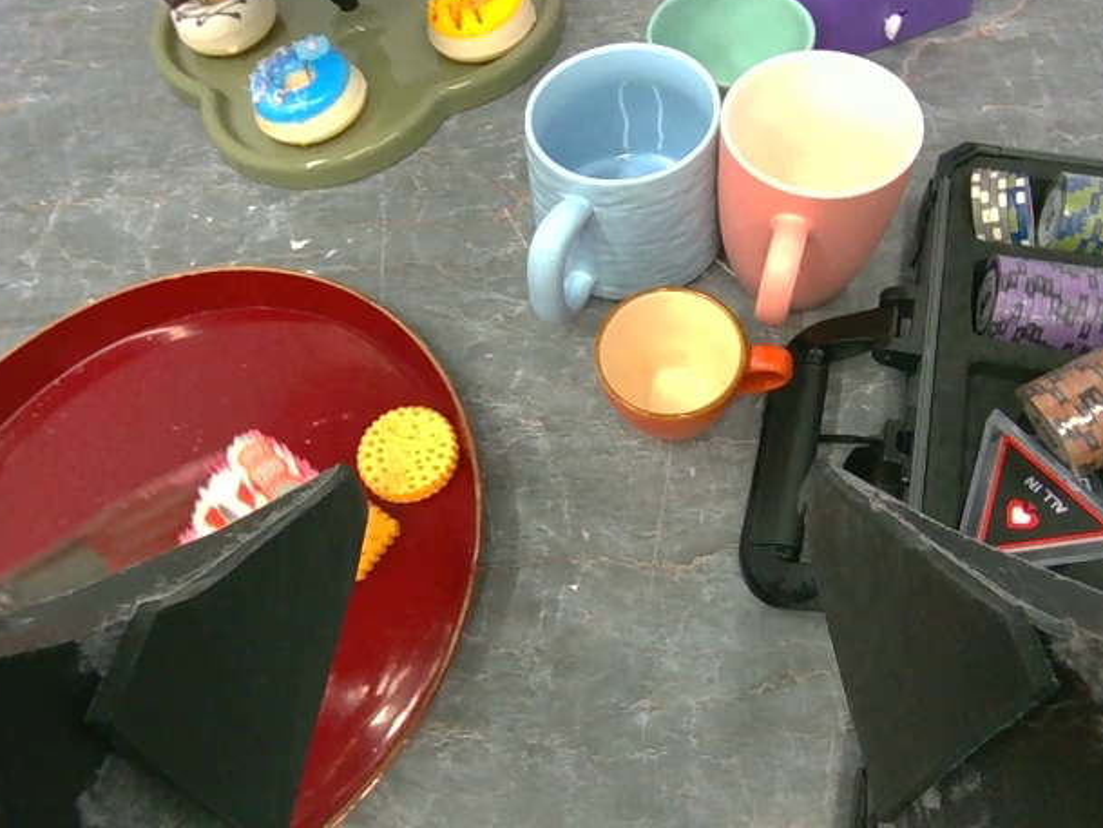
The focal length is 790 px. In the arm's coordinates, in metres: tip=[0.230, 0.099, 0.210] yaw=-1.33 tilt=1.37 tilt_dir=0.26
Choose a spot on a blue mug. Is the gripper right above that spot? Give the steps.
Blue mug: at (623, 111)
Spot straight below the gripper: (636, 659)
Offset right in the picture: about 0.003 m
Offset up in the picture: about 0.260 m
Picture right, in the arm's axes = (cos(yaw), sin(yaw)) = (cos(-1.33), sin(-1.33)) = (0.238, -0.971)
Picture up, in the arm's axes = (-sin(yaw), cos(yaw)) = (0.971, 0.238)
Move = offset right * picture right + offset up * picture up = 0.003 * (0.238, -0.971) + 0.260 * (0.971, 0.238) = (0.253, 0.059) m
Goal = tip + move = (0.230, 0.099) + (0.253, 0.059) = (0.483, 0.158) m
Length of the move = sqrt(0.253^2 + 0.059^2) = 0.260 m
Lined up (within 0.02 m)? 0.260 >= 0.02, so no
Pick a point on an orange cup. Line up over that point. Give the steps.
Orange cup: at (676, 357)
Spot straight below the gripper: (636, 659)
Offset right in the picture: about 0.023 m
Offset up in the picture: about 0.115 m
Picture right, in the arm's axes = (cos(yaw), sin(yaw)) = (cos(-1.33), sin(-1.33)) = (0.238, -0.971)
Picture up, in the arm's axes = (-sin(yaw), cos(yaw)) = (0.971, 0.238)
Move = offset right * picture right + offset up * picture up = 0.023 * (0.238, -0.971) + 0.115 * (0.971, 0.238) = (0.117, 0.005) m
Goal = tip + move = (0.230, 0.099) + (0.117, 0.005) = (0.347, 0.104) m
Length of the move = sqrt(0.117^2 + 0.005^2) = 0.117 m
Lined up to begin with (within 0.02 m)? 0.117 >= 0.02, so no
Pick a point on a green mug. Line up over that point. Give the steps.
Green mug: at (736, 22)
Spot straight below the gripper: (636, 659)
Offset right in the picture: about 0.067 m
Offset up in the picture: about 0.337 m
Picture right, in the arm's axes = (cos(yaw), sin(yaw)) = (cos(-1.33), sin(-1.33)) = (0.238, -0.971)
Picture up, in the arm's axes = (-sin(yaw), cos(yaw)) = (0.971, 0.238)
Move = offset right * picture right + offset up * picture up = 0.067 * (0.238, -0.971) + 0.337 * (0.971, 0.238) = (0.343, 0.015) m
Goal = tip + move = (0.230, 0.099) + (0.343, 0.015) = (0.573, 0.114) m
Length of the move = sqrt(0.343^2 + 0.015^2) = 0.343 m
Lined up to begin with (within 0.02 m)? 0.343 >= 0.02, so no
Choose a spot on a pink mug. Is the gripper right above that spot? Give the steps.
Pink mug: at (821, 113)
Spot straight below the gripper: (636, 659)
Offset right in the picture: about 0.092 m
Offset up in the picture: about 0.215 m
Picture right, in the arm's axes = (cos(yaw), sin(yaw)) = (cos(-1.33), sin(-1.33)) = (0.238, -0.971)
Picture up, in the arm's axes = (-sin(yaw), cos(yaw)) = (0.971, 0.238)
Move = offset right * picture right + offset up * picture up = 0.092 * (0.238, -0.971) + 0.215 * (0.971, 0.238) = (0.231, -0.038) m
Goal = tip + move = (0.230, 0.099) + (0.231, -0.038) = (0.461, 0.061) m
Length of the move = sqrt(0.231^2 + (-0.038)^2) = 0.234 m
Lined up (within 0.02 m)? 0.234 >= 0.02, so no
